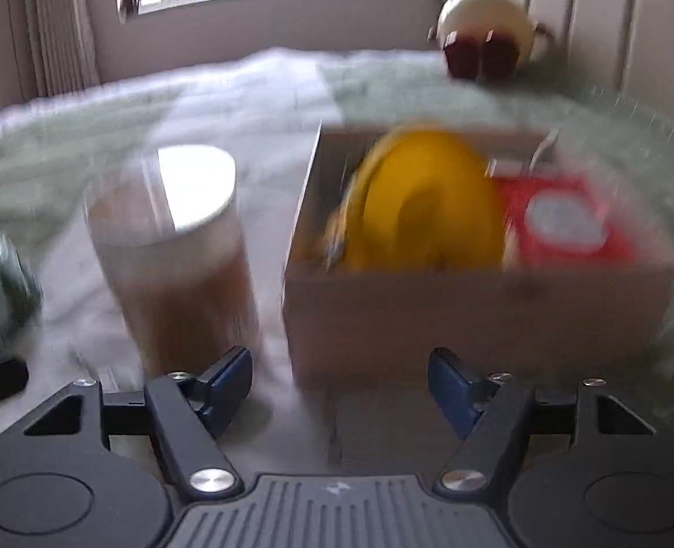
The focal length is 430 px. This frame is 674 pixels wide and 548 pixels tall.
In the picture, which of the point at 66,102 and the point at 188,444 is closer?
the point at 188,444

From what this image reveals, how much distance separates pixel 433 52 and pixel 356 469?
7.041 feet

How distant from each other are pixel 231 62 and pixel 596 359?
2.08m

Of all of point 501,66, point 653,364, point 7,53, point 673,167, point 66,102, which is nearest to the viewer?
point 653,364

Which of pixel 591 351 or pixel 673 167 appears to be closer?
pixel 591 351

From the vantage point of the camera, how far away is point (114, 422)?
82 millimetres

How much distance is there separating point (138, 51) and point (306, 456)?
2182mm

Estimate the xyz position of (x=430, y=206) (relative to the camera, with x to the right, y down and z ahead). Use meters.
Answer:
(0.039, -0.028, 0.173)

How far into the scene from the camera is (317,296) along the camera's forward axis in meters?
0.17

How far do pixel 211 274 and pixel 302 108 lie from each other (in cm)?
51.5

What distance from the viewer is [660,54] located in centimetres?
46.2

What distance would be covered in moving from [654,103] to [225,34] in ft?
6.12

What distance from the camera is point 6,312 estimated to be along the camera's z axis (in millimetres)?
205

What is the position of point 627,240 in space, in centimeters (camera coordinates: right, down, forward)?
(14.9, -1.6, 18.2)

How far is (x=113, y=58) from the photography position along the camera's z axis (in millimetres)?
1729

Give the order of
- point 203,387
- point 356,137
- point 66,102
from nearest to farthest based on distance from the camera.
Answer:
point 203,387 → point 356,137 → point 66,102

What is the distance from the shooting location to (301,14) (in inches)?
69.55

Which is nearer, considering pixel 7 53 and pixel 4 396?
pixel 4 396

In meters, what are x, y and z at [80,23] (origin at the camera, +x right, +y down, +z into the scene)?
(-1.247, -1.195, 1.525)

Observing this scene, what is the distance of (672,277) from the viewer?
15.7cm

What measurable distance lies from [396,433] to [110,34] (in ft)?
7.41

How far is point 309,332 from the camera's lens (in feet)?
0.59

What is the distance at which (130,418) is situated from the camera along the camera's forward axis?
83 millimetres
